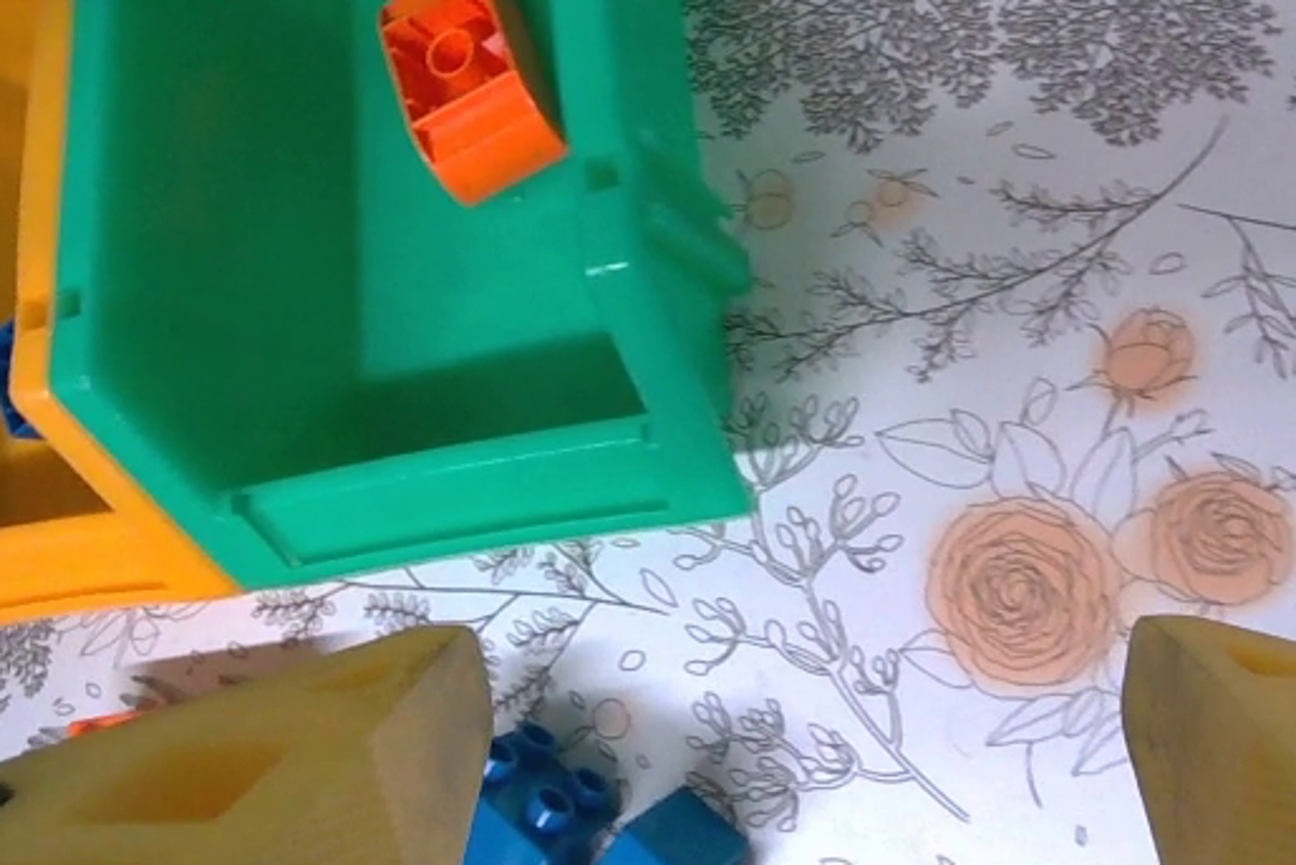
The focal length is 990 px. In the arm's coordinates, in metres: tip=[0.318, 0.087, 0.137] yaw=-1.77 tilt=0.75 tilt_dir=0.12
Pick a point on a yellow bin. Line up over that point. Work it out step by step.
Yellow bin: pixel (66, 545)
Spot straight below the gripper: (968, 605)
Error right in the picture ≈ -0.196 m
Error up in the picture ≈ 0.016 m
Picture right, in the arm's axes = (cos(yaw), sin(yaw)) = (cos(-1.77), sin(-1.77)) = (-0.198, -0.980)
Picture up, in the arm's axes = (-sin(yaw), cos(yaw)) = (0.980, -0.198)
Move = error right · picture right + error up · picture up = -0.196 · (-0.198, -0.980) + 0.016 · (0.980, -0.198) = (0.054, 0.189) m
Goal = tip + move = (0.318, 0.087) + (0.054, 0.189) = (0.372, 0.276) m
Distance to move = √(0.054² + 0.189²) = 0.197 m
Lined up to begin with (within 0.02 m)? 0.197 ≥ 0.02, so no
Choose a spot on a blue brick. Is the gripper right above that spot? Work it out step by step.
Blue brick: pixel (676, 848)
Spot straight below the gripper: (968, 605)
Error right in the picture ≈ -0.056 m
Error up in the picture ≈ -0.044 m
Picture right, in the arm's axes = (cos(yaw), sin(yaw)) = (cos(-1.77), sin(-1.77)) = (-0.198, -0.980)
Picture up, in the arm's axes = (-sin(yaw), cos(yaw)) = (0.980, -0.198)
Move = error right · picture right + error up · picture up = -0.056 · (-0.198, -0.980) + (-0.044) · (0.980, -0.198) = (-0.032, 0.064) m
Goal = tip + move = (0.318, 0.087) + (-0.032, 0.064) = (0.286, 0.151) m
Distance to move = √((-0.032)² + 0.064²) = 0.072 m
Lined up (within 0.02 m)? 0.072 ≥ 0.02, so no
